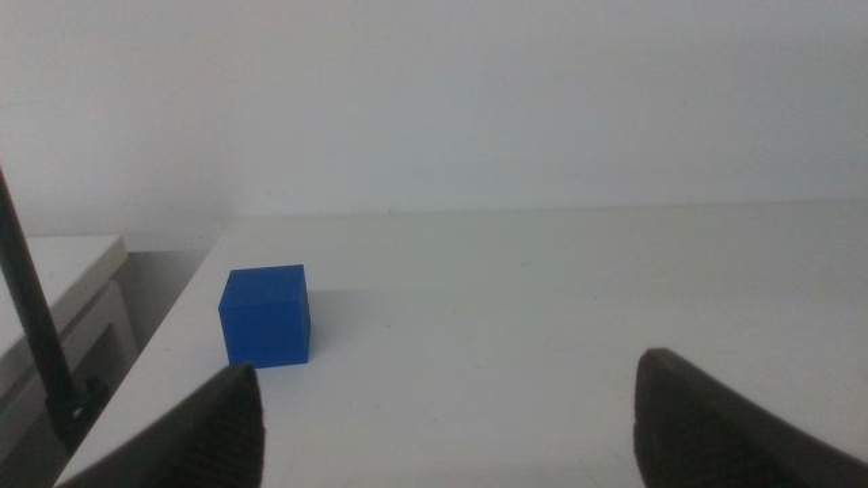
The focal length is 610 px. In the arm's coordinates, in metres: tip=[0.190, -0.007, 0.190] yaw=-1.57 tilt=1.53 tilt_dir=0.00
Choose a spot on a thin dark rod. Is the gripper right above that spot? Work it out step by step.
Thin dark rod: at (33, 326)
Where the gripper would land: below the picture
Offset right in the picture: about -0.286 m
Offset up in the picture: about 0.274 m
Picture right, in the arm's axes = (cos(yaw), sin(yaw)) = (cos(-1.57), sin(-1.57)) = (0.001, -1.000)
Picture up, in the arm's axes = (-sin(yaw), cos(yaw)) = (1.000, 0.001)
Move = offset right * picture right + offset up * picture up = -0.286 * (0.001, -1.000) + 0.274 * (1.000, 0.001) = (0.274, 0.286) m
Goal = tip + move = (0.190, -0.007) + (0.274, 0.286) = (0.464, 0.279) m
Length of the move = sqrt(0.274^2 + 0.286^2) = 0.396 m
Lined up (within 0.02 m)? 0.396 >= 0.02, so no
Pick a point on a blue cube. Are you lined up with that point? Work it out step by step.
Blue cube: at (266, 316)
Where the gripper would land: below the picture
Offset right in the picture: about -0.117 m
Offset up in the picture: about 0.252 m
Picture right, in the arm's axes = (cos(yaw), sin(yaw)) = (cos(-1.57), sin(-1.57)) = (0.001, -1.000)
Picture up, in the arm's axes = (-sin(yaw), cos(yaw)) = (1.000, 0.001)
Move = offset right * picture right + offset up * picture up = -0.117 * (0.001, -1.000) + 0.252 * (1.000, 0.001) = (0.252, 0.117) m
Goal = tip + move = (0.190, -0.007) + (0.252, 0.117) = (0.442, 0.110) m
Length of the move = sqrt(0.252^2 + 0.117^2) = 0.278 m
Lined up (within 0.02 m)? 0.278 >= 0.02, so no
